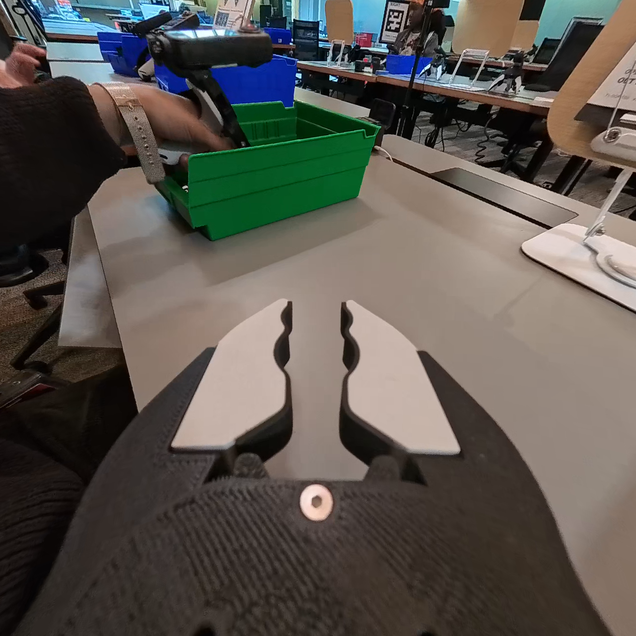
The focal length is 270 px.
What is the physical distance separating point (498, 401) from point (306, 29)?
624.3 centimetres

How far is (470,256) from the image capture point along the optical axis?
1.163 ft

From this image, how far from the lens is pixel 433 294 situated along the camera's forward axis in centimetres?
29.8

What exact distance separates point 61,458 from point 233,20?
48.02 inches

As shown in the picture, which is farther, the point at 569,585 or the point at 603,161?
the point at 603,161

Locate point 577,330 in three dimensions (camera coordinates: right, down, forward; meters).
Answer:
(0.264, 0.013, 0.272)

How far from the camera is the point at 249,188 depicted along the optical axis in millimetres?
322

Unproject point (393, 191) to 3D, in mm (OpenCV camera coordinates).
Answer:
(139, -233, 491)

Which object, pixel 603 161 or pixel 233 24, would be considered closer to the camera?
pixel 603 161

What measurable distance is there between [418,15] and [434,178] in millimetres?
3072

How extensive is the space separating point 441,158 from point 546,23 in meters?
5.707

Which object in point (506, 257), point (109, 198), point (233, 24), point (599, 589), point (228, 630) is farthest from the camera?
point (233, 24)

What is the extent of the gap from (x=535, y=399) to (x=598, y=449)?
1.78 inches

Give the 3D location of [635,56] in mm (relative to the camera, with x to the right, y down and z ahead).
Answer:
(291, -240, 244)

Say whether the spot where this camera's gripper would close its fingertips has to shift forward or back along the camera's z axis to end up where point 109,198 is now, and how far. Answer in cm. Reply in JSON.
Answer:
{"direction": "forward", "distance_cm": 26.4}

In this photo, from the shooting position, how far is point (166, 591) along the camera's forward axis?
1.57 inches

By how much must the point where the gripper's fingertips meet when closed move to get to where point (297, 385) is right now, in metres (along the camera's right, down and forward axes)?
(-0.016, 0.061, 0.067)

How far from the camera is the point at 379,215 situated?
423mm

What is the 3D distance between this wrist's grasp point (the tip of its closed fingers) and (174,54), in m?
0.326

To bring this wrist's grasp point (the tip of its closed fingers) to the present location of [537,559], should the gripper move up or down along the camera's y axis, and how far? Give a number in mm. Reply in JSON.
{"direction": "down", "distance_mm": 50}

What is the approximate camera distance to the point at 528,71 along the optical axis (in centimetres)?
307.9

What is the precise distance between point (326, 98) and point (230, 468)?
3.843 feet

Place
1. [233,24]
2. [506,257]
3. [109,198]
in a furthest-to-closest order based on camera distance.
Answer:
[233,24] → [109,198] → [506,257]

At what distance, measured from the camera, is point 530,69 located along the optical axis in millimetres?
3022

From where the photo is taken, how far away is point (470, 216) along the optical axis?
0.438m

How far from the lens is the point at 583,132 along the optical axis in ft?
0.903

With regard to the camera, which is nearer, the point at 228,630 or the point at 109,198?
the point at 228,630
